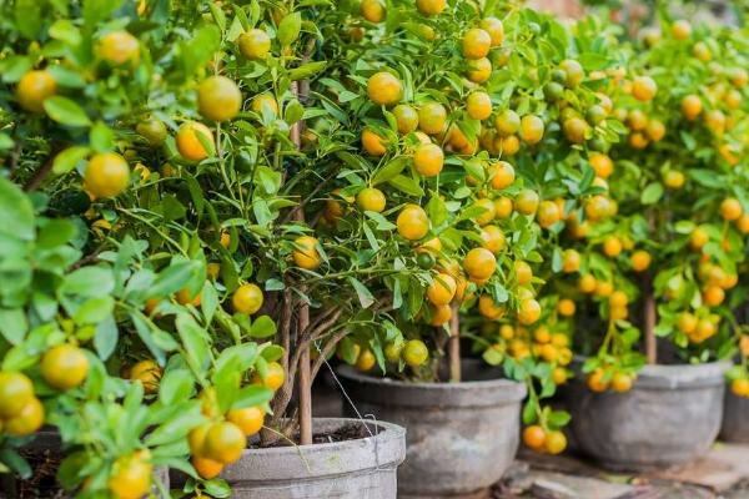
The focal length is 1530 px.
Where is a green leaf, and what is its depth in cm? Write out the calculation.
Pixel: (89, 282)
Edges: (60, 286), (114, 280)
Span in pixels = sqrt((114 - 60)^2 + (286 - 280)^2) = 54 px
Physical span: about 4.9 cm
Distance = focal length * physical span / span in pixels = 1530 * 4.9 / 54 = 138.8 cm
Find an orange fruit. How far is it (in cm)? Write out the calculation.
Pixel: (64, 367)
Edges: (40, 369), (88, 363)
Span in pixels = sqrt((88 - 40)^2 + (369 - 363)^2) = 48 px
Physical span: about 4.2 cm
Distance = focal length * physical span / span in pixels = 1530 * 4.2 / 48 = 133.9 cm
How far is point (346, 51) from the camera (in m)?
1.874
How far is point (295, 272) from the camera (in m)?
1.724
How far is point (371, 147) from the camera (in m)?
1.707
